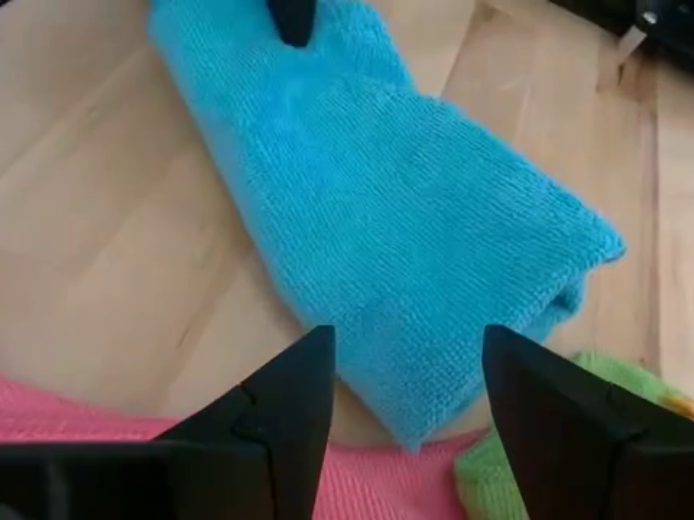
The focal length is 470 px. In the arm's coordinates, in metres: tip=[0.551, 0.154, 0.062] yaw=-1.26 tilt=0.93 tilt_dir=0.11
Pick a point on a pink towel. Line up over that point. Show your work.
Pink towel: pixel (44, 412)
Spot straight below the gripper: (360, 401)
Gap right in the image ≈ -0.091 m
Gap up in the image ≈ -0.009 m
Image right, in the arm's axes = (cos(yaw), sin(yaw)) = (cos(-1.26), sin(-1.26)) = (0.306, -0.952)
Image up, in the arm's axes = (-sin(yaw), cos(yaw)) = (0.952, 0.306)
Move = gap right * image right + gap up * image up = -0.091 * (0.306, -0.952) + (-0.009) * (0.952, 0.306) = (-0.036, 0.084) m
Target = tip + move = (0.551, 0.154) + (-0.036, 0.084) = (0.515, 0.238) m
Length of the move = sqrt((-0.036)^2 + 0.084^2) = 0.091 m
Lined up before the move (within 0.02 m)? 0.091 >= 0.02, so no
